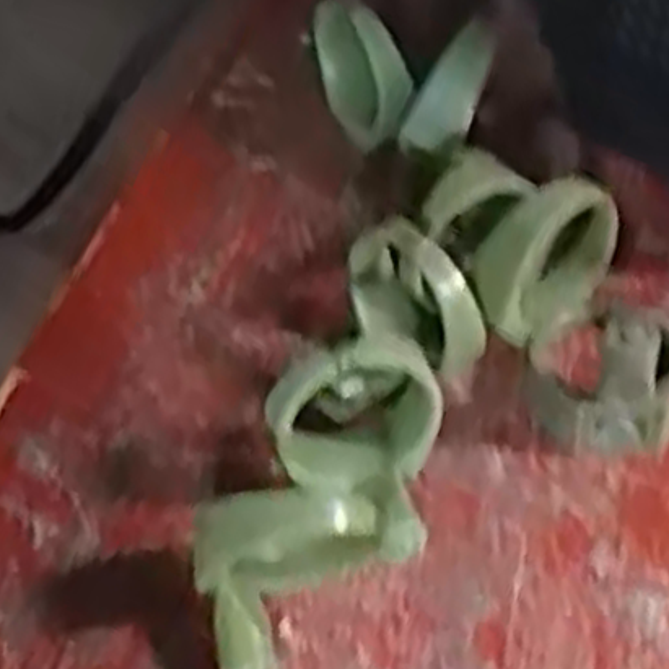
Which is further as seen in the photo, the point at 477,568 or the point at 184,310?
the point at 184,310

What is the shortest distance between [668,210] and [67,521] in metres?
0.12

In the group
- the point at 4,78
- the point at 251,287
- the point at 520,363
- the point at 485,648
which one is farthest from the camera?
the point at 4,78

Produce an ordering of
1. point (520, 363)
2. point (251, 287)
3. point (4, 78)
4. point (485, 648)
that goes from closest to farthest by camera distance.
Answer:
point (485, 648) → point (520, 363) → point (251, 287) → point (4, 78)

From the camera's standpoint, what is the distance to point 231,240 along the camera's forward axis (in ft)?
0.76

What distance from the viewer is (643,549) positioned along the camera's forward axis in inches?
7.35

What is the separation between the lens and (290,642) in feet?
0.60

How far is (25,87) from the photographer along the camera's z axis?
162.2cm

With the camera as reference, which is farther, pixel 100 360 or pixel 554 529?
pixel 100 360

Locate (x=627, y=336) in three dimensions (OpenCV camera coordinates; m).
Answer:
(0.043, 0.000, 0.180)

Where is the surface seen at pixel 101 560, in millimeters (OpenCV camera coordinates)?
(-37, 36, 193)

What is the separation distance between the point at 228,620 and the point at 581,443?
64mm

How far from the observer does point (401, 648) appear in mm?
180

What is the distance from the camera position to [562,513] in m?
0.19

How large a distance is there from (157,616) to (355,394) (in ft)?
0.16

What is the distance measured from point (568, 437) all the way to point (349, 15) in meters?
0.09

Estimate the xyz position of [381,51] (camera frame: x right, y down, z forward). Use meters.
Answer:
(0.009, -0.051, 0.224)

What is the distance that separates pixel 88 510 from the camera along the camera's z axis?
7.80 inches

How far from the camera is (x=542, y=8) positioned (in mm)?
247

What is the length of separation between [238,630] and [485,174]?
0.09m

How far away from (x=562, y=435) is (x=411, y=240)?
1.58 inches

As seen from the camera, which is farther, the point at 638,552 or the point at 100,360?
the point at 100,360

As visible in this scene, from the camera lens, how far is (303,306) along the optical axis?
0.22 meters
